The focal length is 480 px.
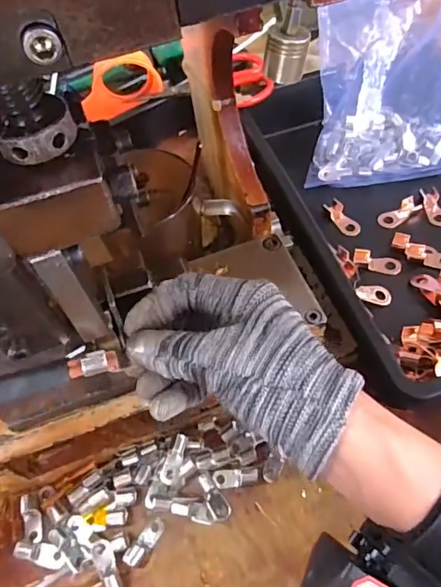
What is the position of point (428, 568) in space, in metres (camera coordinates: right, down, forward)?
(0.087, 0.115, 0.207)

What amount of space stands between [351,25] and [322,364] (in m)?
0.427

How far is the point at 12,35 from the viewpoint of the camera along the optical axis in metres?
0.138

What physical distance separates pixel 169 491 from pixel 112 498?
39 millimetres

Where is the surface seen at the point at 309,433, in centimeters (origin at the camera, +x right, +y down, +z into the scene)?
(3.8, 6.0, 21.2)

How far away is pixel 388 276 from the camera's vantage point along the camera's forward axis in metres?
0.424

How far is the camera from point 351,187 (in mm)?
487

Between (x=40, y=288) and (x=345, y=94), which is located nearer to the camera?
(x=40, y=288)

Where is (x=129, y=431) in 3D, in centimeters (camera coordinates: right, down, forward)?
(-6.6, 10.1, 36.5)

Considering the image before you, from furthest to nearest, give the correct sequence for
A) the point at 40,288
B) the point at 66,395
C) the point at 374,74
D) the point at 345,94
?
the point at 345,94 > the point at 374,74 > the point at 66,395 > the point at 40,288

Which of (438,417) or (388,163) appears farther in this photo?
(388,163)

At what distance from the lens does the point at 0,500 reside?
1.172 feet

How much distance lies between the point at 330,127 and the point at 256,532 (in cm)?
39.1

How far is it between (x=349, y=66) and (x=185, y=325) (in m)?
0.386

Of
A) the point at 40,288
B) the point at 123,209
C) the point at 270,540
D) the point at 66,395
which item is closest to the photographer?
the point at 40,288

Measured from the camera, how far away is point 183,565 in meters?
0.326

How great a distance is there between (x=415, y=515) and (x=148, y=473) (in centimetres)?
19.9

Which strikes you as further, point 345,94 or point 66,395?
point 345,94

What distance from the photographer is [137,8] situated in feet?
0.468

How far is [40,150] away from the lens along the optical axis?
174mm

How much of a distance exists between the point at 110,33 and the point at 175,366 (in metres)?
0.145

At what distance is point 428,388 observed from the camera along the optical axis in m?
0.306

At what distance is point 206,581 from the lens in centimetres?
31.9
